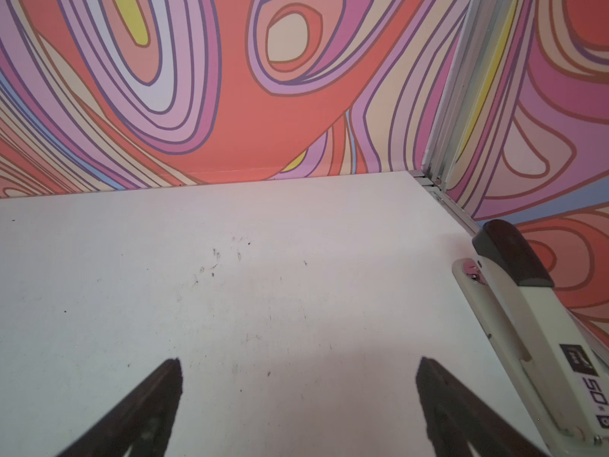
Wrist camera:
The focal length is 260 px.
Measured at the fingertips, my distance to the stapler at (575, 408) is 6.9 in.
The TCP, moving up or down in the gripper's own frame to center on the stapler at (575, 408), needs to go 2.6 in down.
